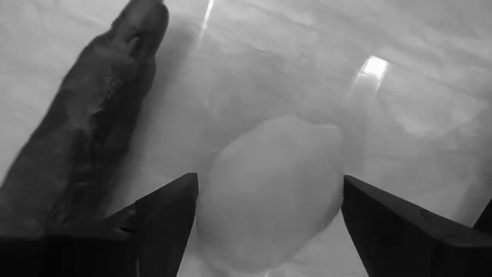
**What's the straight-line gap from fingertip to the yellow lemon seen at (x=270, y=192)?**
It's 1.8 cm.

